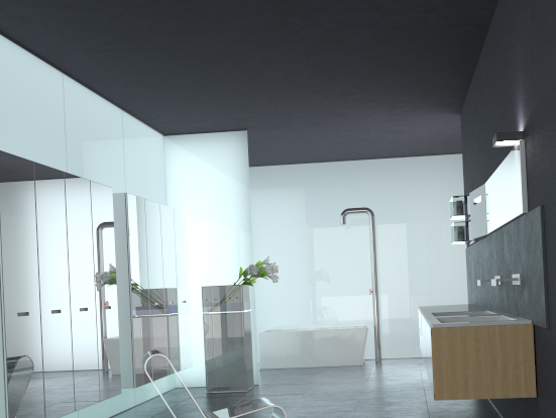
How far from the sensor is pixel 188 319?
12645 mm

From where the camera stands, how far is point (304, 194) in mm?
17069

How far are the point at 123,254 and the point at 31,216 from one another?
2670 mm

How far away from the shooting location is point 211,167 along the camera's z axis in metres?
13.4

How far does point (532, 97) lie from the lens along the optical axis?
20.0 ft

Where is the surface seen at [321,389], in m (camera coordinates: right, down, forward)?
(0.60, 2.48, 12.15)

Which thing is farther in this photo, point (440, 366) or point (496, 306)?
point (496, 306)

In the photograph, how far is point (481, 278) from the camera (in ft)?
33.8

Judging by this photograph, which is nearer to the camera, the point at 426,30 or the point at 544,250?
the point at 544,250

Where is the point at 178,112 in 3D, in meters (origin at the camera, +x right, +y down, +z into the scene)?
(-1.31, -1.26, 11.97)

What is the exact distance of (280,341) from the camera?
51.6 ft

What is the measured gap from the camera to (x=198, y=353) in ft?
43.4

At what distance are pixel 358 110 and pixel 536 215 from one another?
6.54 meters

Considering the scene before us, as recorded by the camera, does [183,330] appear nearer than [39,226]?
No

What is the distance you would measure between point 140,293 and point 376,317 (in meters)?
6.51

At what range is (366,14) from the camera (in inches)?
318

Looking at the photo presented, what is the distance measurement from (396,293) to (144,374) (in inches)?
289

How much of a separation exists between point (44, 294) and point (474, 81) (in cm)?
553

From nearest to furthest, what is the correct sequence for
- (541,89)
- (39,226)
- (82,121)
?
1. (541,89)
2. (39,226)
3. (82,121)

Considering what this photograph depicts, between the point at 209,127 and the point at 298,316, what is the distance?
512 cm

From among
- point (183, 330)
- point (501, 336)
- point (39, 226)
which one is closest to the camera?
point (501, 336)

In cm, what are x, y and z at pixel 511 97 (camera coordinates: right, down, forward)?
(187, -89, 722)

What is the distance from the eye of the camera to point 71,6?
297 inches
